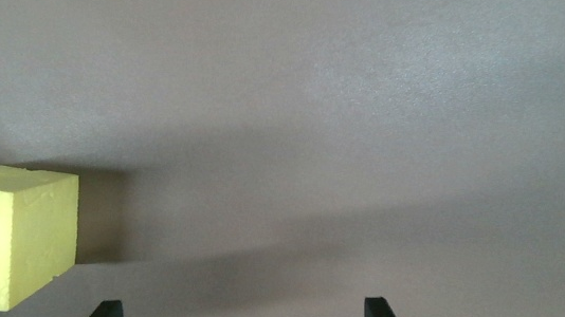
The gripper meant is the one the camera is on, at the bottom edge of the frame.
**To line the hand up with the yellow block, how far left or right, and how far up or down?
1: 0.12 metres right; 0.02 metres down 2: 0.12 metres right; 0.02 metres up 3: 0.12 metres left; 0.02 metres up 4: 0.12 metres left; 0.02 metres down**
3

**How far is it, along the gripper's heading, from the fingertips to the yellow block?
1: 0.06 metres 2: 0.19 metres 3: 0.04 metres 4: 0.11 metres**
3

